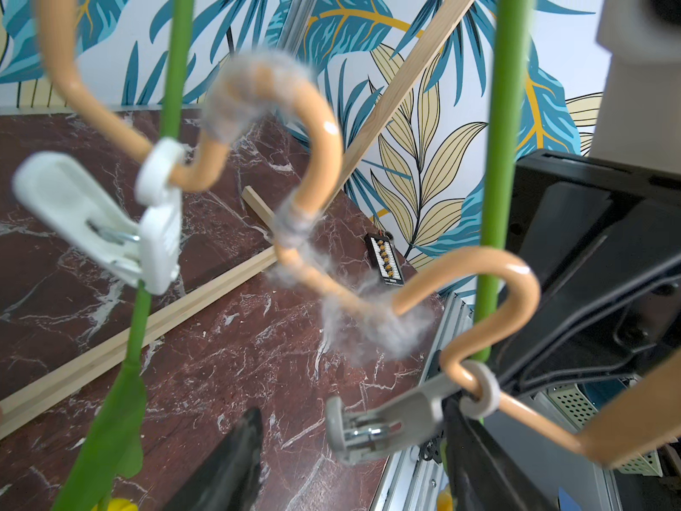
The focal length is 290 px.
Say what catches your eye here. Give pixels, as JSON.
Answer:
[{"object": "grey clip", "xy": [386, 419]}]

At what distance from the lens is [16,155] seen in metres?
0.397

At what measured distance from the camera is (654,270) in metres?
0.078

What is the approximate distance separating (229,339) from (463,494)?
0.388m

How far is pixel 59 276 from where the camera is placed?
34.8cm

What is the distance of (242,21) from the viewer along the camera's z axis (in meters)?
0.623

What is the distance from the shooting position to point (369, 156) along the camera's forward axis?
0.761 metres

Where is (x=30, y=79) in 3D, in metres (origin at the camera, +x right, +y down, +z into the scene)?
(-0.452, -0.241, 0.441)

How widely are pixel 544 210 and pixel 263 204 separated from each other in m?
0.510

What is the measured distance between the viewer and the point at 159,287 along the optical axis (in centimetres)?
9.2

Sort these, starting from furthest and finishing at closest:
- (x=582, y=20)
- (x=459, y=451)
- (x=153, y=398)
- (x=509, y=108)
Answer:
(x=582, y=20) → (x=153, y=398) → (x=459, y=451) → (x=509, y=108)

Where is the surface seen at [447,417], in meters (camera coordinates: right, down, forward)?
(0.032, 0.045, 0.084)

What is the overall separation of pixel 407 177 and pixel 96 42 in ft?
2.049

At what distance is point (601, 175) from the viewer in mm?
103

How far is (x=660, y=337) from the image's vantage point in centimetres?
9.8

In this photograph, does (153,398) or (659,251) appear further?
(153,398)

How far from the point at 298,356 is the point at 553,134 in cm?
61.4

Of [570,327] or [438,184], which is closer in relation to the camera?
[570,327]
